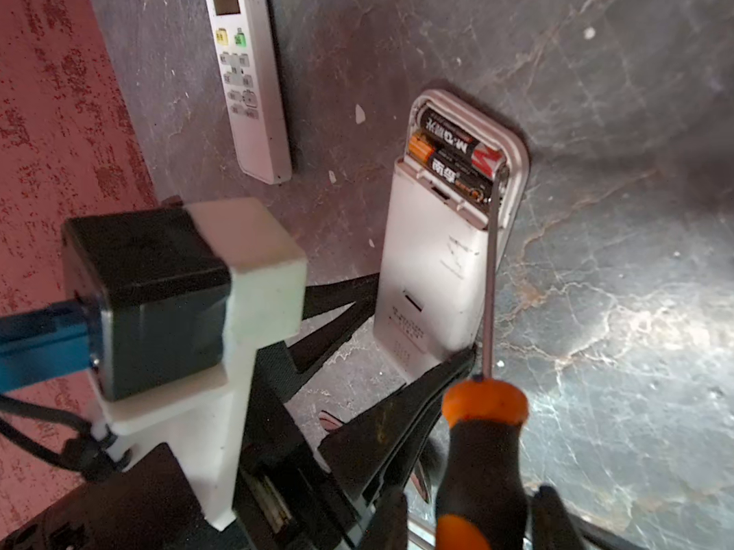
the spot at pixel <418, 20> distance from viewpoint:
0.173 m
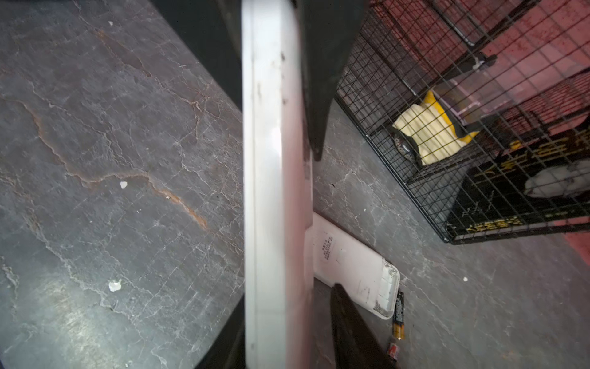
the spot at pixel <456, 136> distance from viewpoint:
0.270 m
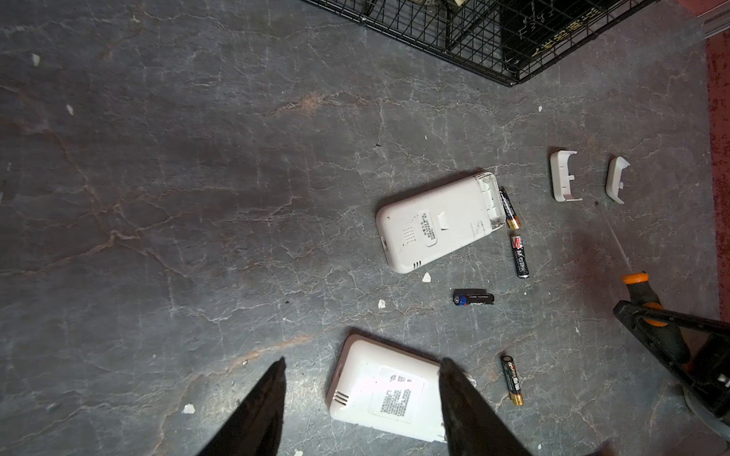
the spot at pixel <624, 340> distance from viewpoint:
0.342 m
